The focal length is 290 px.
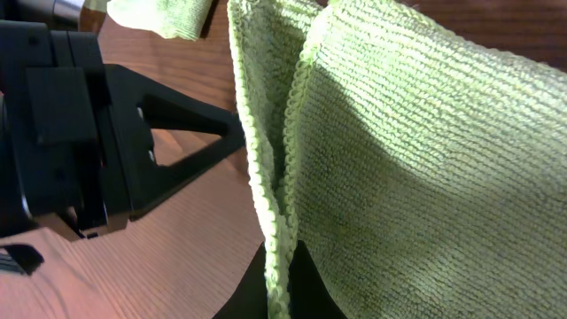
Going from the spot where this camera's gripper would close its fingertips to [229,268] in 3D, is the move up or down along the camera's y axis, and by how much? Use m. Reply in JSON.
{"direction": "down", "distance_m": 0.048}

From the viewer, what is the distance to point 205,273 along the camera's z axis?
22.7cm

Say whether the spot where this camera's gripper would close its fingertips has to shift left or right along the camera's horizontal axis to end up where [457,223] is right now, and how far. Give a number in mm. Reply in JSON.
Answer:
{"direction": "right", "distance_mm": 76}

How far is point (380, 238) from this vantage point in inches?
5.38

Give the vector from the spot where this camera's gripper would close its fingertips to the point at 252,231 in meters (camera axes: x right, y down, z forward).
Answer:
(-0.021, 0.018, 0.111)

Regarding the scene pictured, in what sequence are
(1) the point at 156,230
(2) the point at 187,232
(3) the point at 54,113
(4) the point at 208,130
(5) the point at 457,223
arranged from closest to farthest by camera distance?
(3) the point at 54,113
(5) the point at 457,223
(4) the point at 208,130
(2) the point at 187,232
(1) the point at 156,230

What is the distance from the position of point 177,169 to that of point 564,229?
161 mm

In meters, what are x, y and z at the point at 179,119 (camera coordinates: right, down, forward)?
(-0.054, -0.021, 0.153)

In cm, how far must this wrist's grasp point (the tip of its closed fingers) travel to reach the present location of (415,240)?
7.1

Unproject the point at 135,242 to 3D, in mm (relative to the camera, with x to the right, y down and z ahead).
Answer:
(-146, 84, 286)

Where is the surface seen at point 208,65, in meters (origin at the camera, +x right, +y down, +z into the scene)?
(-0.065, -0.084, 0.258)

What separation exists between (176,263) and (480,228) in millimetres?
224

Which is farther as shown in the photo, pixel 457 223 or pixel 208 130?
pixel 208 130

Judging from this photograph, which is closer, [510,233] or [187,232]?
[510,233]

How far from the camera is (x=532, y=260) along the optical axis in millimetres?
111

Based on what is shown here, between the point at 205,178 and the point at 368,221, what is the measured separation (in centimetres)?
14.6

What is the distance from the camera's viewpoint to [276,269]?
0.238ft

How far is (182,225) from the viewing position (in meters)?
0.249

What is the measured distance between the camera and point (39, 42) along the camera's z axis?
10.1cm

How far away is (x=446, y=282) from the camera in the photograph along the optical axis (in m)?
0.123

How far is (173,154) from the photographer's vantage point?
0.885 ft

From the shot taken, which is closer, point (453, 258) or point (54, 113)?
point (54, 113)

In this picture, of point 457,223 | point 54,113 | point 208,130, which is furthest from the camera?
point 208,130

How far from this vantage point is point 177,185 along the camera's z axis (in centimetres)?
13.6

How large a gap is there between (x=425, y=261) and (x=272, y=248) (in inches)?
3.39

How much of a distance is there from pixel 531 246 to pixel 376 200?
0.060 metres

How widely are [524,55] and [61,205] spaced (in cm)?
19.9
